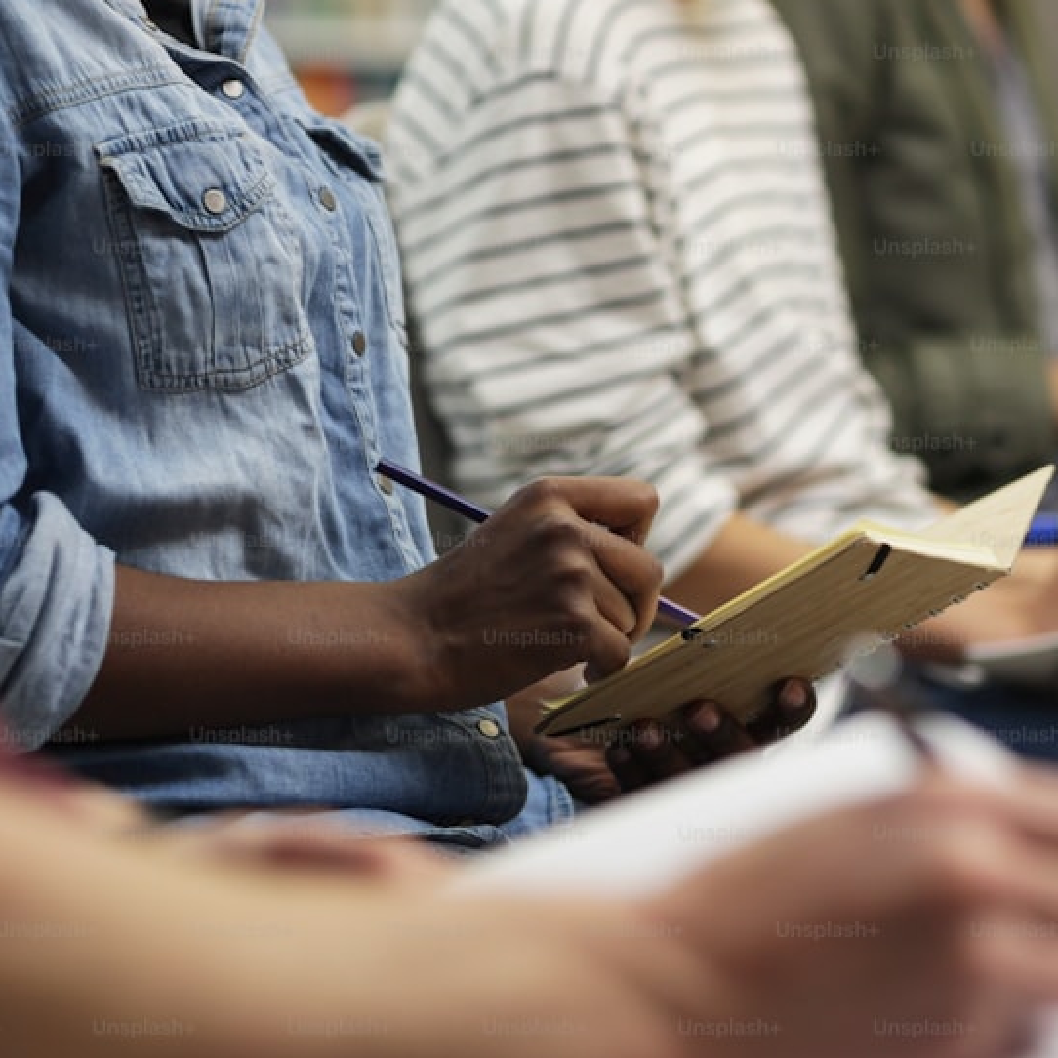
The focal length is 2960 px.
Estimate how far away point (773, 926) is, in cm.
93.5
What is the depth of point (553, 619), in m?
1.352
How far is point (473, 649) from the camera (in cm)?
136.0
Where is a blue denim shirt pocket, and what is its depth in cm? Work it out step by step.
Position in the image: (203, 260)
Endpoints: (166, 127), (241, 391)
Apparent span = sqrt((241 - 166)^2 + (391 - 127)^2) = 274 px
Real span ≈ 12.5 cm
Depth = focal length * real span / apparent span = 2960 * 12.5 / 274 = 135.0 cm
